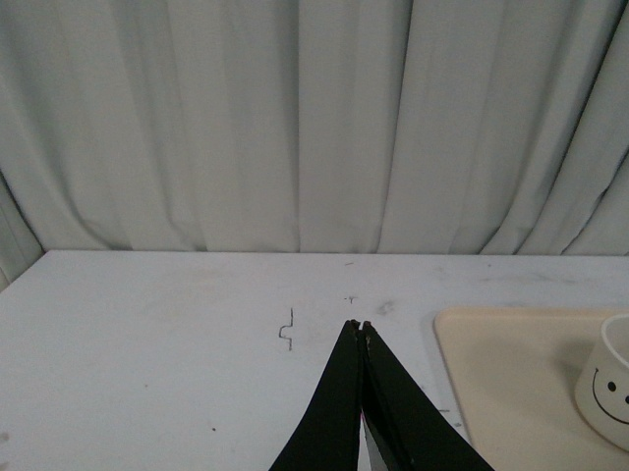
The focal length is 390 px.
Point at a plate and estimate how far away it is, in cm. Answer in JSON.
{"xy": [500, 373], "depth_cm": 40.8}
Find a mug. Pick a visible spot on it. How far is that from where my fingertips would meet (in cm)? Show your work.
Where the fingertips would meet: at (348, 323), depth: about 10.2 cm
Mug: at (611, 392), depth: about 32.7 cm
Ahead = object depth - fingertip depth = 32.7 - 10.2 = 22.5 cm
Right of the fingertips: about 24.1 cm
Down from the fingertips: about 10.6 cm
Distance = sqrt(ahead^2 + right^2 + down^2) = sqrt(22.5^2 + 24.1^2 + 10.6^2) = 34.6 cm
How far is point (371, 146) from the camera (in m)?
0.49
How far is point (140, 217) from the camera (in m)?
0.56
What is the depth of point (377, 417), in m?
0.07
